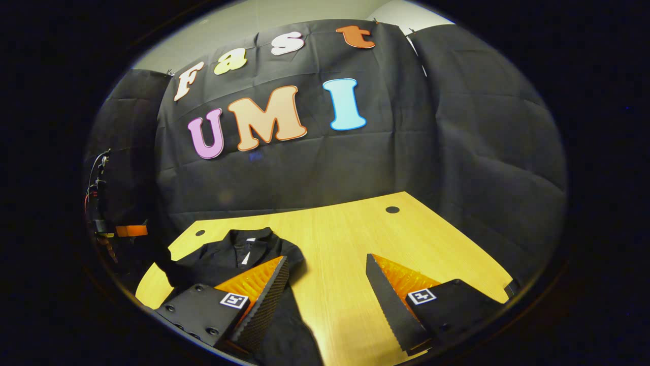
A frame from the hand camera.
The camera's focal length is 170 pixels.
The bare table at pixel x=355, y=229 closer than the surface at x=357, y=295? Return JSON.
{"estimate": false}
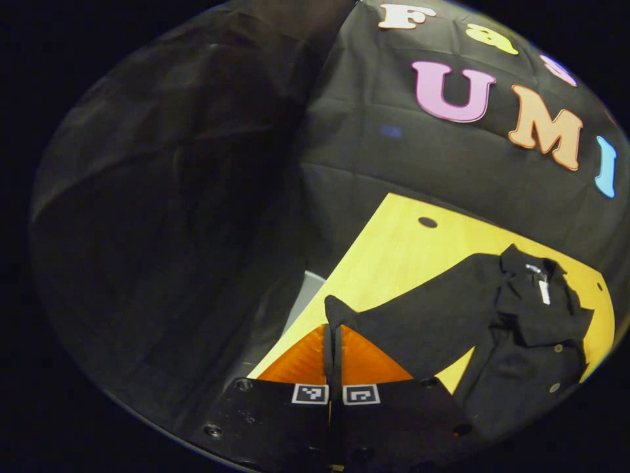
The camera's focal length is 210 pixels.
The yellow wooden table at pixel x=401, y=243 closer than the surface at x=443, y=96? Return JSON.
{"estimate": true}
